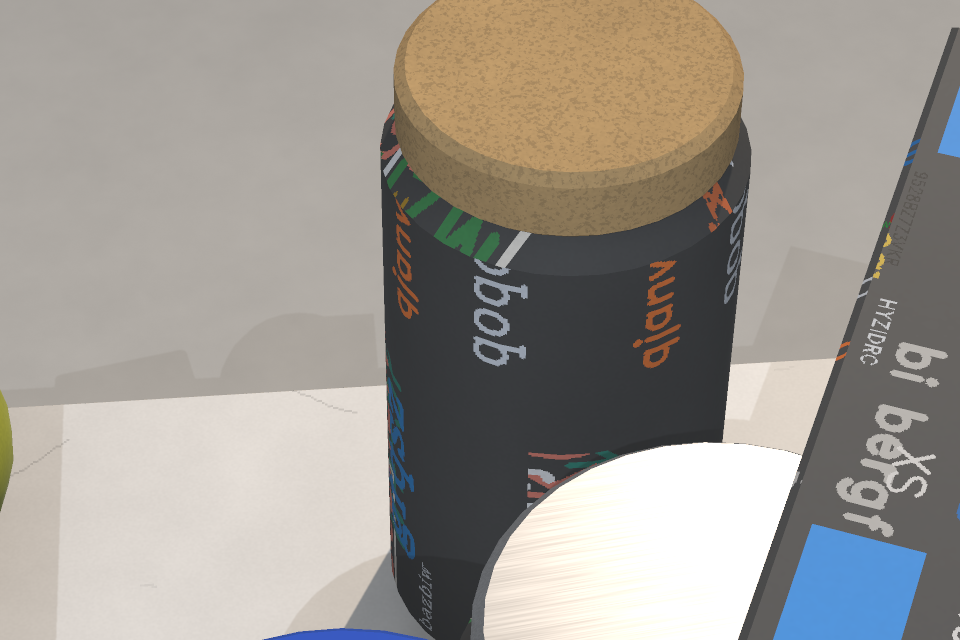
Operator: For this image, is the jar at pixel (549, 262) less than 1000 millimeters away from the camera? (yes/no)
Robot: yes
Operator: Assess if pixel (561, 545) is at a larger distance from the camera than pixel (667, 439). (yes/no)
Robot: no
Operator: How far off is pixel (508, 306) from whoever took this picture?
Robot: Roughly 475 millimeters.
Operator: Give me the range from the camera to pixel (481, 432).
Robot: I'd estimate 501 millimeters.
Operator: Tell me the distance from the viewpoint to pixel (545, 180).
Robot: Its depth is about 457 millimeters.
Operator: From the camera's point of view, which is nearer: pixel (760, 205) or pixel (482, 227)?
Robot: Pixel (482, 227), I think.
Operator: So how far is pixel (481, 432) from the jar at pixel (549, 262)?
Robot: About 47 millimeters, straight-line.
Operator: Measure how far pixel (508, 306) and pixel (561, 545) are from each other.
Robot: Roughly 61 millimeters.
